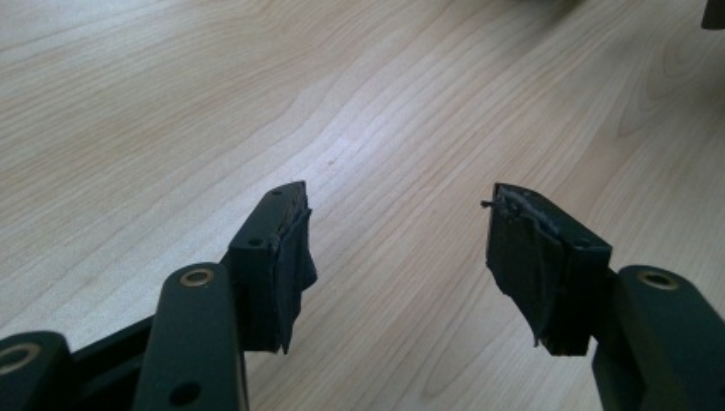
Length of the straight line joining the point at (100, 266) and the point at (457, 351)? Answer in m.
It's about 0.140 m.
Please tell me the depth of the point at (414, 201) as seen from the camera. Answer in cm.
Looks like 17.0 cm.
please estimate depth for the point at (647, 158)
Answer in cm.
Depth: 21.7 cm.
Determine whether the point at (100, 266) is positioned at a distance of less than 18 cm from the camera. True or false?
true
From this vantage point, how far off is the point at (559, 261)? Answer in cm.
About 7.2 cm from the camera.
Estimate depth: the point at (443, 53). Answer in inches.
That's 8.1 in.
